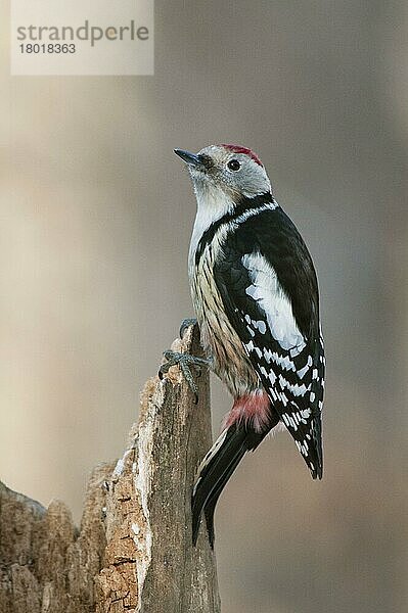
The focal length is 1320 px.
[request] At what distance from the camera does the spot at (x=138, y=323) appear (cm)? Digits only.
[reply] 79.1
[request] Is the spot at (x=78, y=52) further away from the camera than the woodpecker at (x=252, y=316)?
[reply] yes
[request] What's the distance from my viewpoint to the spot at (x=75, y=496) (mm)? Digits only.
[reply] 813
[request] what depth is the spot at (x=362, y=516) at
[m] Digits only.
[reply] 0.806
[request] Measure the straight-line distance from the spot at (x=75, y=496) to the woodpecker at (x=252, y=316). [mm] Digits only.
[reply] 250
